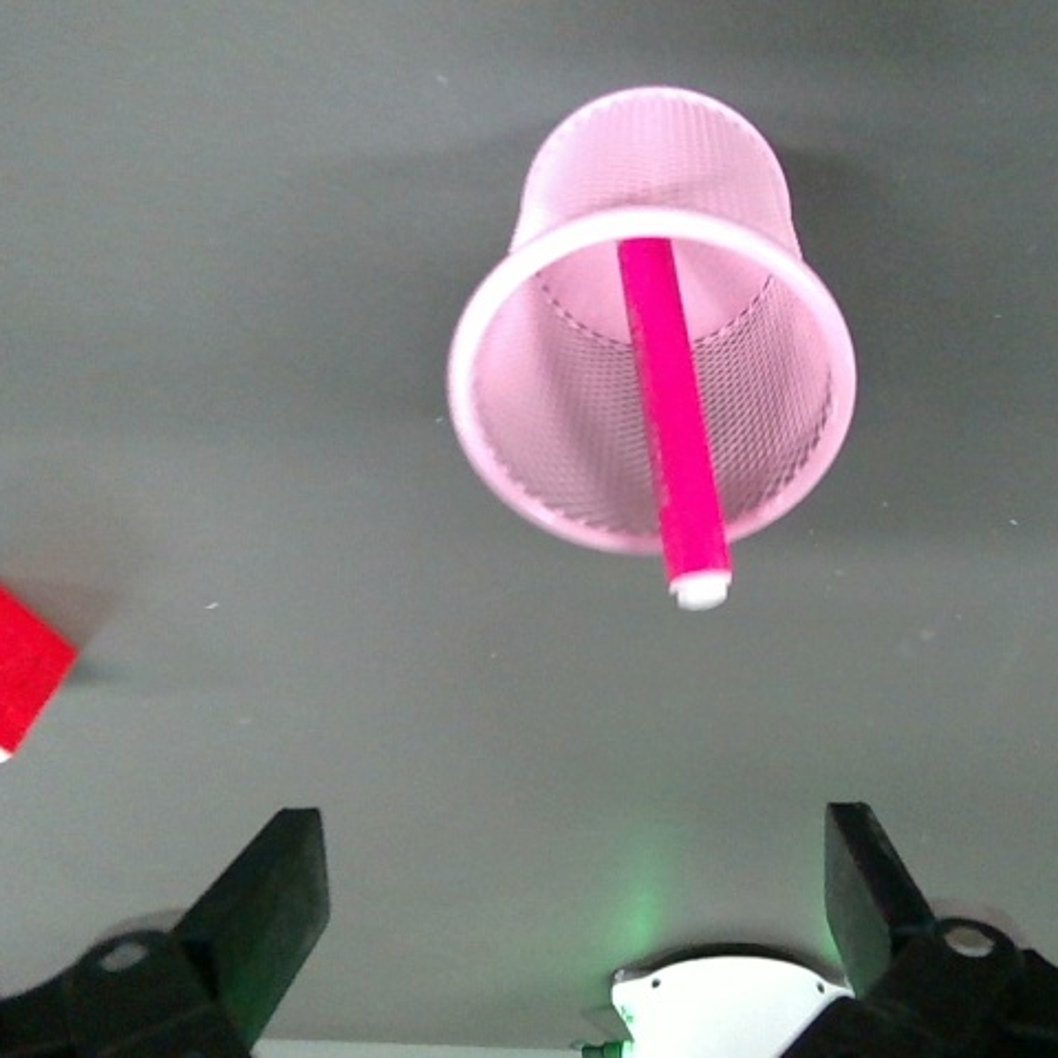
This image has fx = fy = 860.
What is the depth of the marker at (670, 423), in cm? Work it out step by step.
True size ≈ 1.3 cm
Endpoints: (650, 427), (704, 419)
Size in pixels = √((704 - 650)² + (427 - 419)²) = 55 px
Depth = focal length × true size / size in pixels = 860 × 1.3 / 55 = 20.3 cm
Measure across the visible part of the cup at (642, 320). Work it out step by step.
True size ≈ 8.2 cm
Endpoints: (505, 258), (850, 416)
Size in pixels = √((850 - 505)² + (416 - 258)²) = 379 px
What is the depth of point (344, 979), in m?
0.689
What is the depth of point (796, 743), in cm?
44.4
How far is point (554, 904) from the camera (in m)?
0.582
